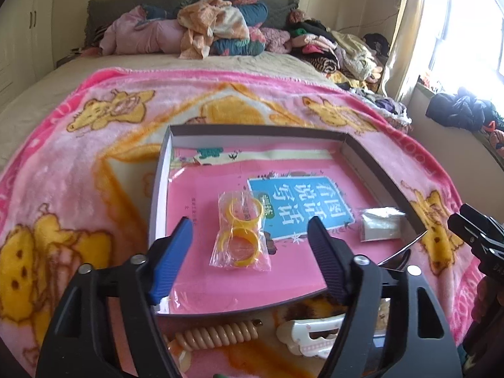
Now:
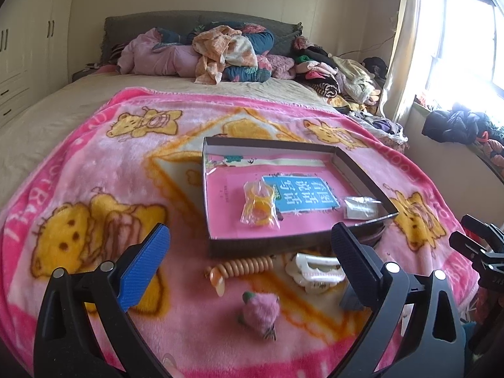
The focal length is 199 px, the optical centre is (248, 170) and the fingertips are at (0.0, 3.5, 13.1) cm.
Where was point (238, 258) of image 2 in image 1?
[205, 325]
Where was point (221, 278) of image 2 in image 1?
[183, 352]
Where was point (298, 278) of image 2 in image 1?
[294, 348]
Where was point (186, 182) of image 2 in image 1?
[142, 193]
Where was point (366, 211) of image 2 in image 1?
[388, 228]
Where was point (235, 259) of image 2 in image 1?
[200, 328]
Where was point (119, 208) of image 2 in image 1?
[59, 237]
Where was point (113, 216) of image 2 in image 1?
[52, 251]
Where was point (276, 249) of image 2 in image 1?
[263, 310]
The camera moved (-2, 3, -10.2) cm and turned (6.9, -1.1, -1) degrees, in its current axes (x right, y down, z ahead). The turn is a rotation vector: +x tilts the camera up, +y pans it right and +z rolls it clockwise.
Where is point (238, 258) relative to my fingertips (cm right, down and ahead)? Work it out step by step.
Match in image 1: (205, 325)
Lens distortion: too large to triangulate
Estimated depth ~ 20.4 cm
Right of the camera ~ -1.1 cm
Down from the camera ~ 9.6 cm
Offset = (right, down, depth) - fingertips = (-1.1, 9.6, 20.4) - (0.0, 3.5, 13.1) = (-1.1, 6.1, 7.3) cm
Would closing now pinch that exact spot? no
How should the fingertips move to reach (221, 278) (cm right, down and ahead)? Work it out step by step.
Match in image 1: (183, 352)
Lens distortion: too large to triangulate
Estimated depth ~ 17.5 cm
Right of the camera ~ -2.7 cm
Down from the camera ~ 10.7 cm
Offset = (right, down, depth) - fingertips = (-2.7, 10.7, 17.5) - (0.0, 3.5, 13.1) = (-2.7, 7.2, 4.4) cm
Would closing now pinch that exact spot? no
